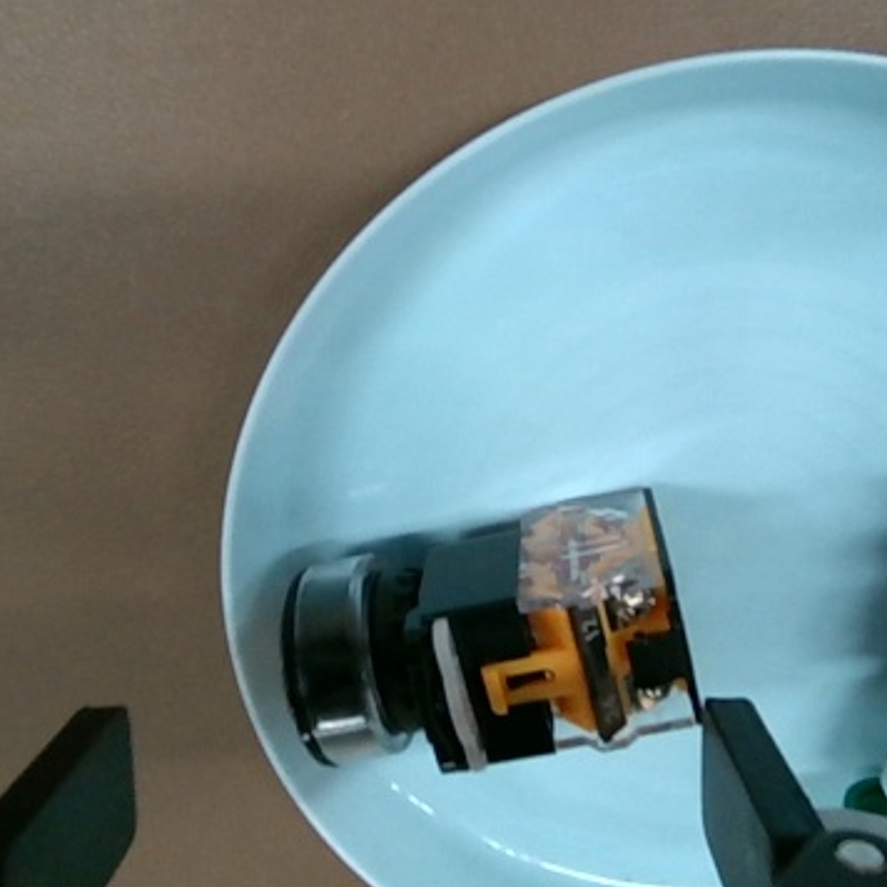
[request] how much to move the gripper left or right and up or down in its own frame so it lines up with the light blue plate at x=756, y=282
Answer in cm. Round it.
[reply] right: 6 cm / up: 7 cm
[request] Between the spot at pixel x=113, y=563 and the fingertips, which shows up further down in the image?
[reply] the fingertips
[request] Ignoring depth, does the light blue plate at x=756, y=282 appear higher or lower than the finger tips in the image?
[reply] higher
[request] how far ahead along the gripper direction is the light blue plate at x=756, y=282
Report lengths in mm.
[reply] 15 mm
